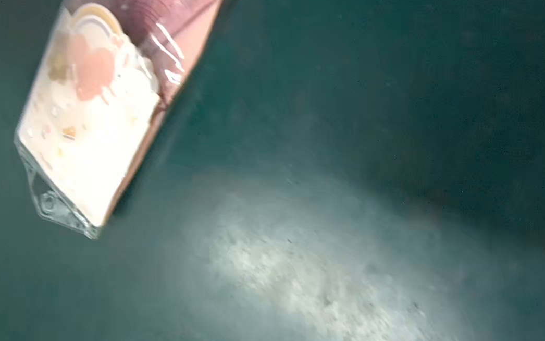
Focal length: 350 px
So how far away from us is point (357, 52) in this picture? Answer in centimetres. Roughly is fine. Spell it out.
Fourteen centimetres.

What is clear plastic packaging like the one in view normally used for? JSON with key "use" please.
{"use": "holding and protecting an item while keeping it visible"}

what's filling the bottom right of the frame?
dark green surface with glare

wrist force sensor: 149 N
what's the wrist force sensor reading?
149 N

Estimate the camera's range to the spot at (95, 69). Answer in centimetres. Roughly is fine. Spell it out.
Nineteen centimetres.

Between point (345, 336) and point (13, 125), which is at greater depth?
Point (13, 125).

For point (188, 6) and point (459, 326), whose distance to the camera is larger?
Point (188, 6).

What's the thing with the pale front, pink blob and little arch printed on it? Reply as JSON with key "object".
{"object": "card-like item in clear plastic packaging"}

